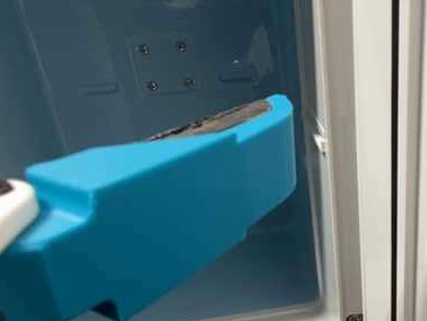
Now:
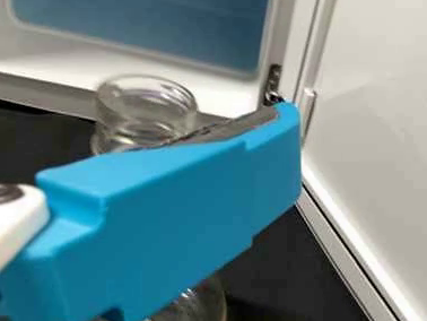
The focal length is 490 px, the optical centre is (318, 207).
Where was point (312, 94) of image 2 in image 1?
out of view
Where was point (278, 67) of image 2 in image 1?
[357, 316]
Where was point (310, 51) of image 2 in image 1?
[399, 311]
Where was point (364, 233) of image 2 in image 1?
out of view
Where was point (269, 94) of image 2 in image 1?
out of view
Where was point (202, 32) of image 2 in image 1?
[247, 271]
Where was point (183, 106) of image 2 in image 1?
out of view
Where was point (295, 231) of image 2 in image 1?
out of view
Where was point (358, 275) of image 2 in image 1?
out of view
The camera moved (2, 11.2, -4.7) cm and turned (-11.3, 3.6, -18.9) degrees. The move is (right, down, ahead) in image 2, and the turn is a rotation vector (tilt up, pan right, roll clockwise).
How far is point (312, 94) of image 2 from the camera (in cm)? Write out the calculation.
Same point in image 1: out of view, so can't triangulate
Depth ~ 32.6 cm
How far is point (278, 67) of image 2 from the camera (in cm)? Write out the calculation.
Same point in image 1: (357, 316)
Lens distortion: small
Corrected for the turn = (357, 316) rotated by (11.3, -3.6, 18.9) degrees = (305, 221)
Shift in y = 221 - 67 = 154 px
Pixels from centre = 221 - 207 = 14 px
Depth = (focal length * move down - pixels from centre * move ahead) / shift = (490 * 11.2 - 14 * (-4.7)) / 154 = (5488 - (-65.8)) / 154 = 5553.8 / 154 = 36.1 cm
